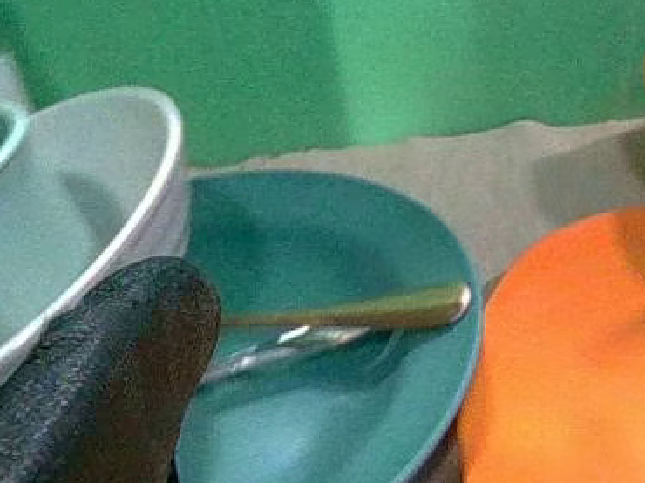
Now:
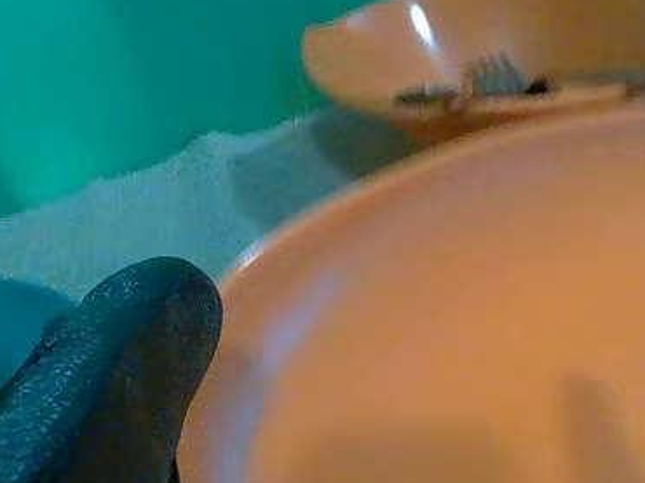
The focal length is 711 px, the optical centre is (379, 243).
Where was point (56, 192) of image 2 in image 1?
[382, 138]
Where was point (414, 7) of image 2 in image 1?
out of view
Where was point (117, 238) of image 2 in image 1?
[430, 191]
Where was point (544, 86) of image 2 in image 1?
out of view
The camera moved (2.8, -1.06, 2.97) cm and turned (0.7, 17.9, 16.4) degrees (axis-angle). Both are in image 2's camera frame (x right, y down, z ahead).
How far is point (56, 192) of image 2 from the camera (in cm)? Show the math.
Match in image 1: (382, 138)
Lens distortion: small
With the camera's turn undone = (382, 138) rotated by (-0.7, -17.9, -16.4) degrees = (125, 178)
Parallax in x = 125 - 56 = 69 px
Pixels from centre = 125 - 379 = -254 px
Depth = (focal length * move right - pixels from centre * move ahead) / parallax = (711 * 2.8 - (-254) * 2.97) / 69 = (1990.8 - (-754.38)) / 69 = 2745.18 / 69 = 39.8 cm
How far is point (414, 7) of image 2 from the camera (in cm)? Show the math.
Match in image 1: out of view, so can't triangulate
Depth by eye: about 37.6 cm
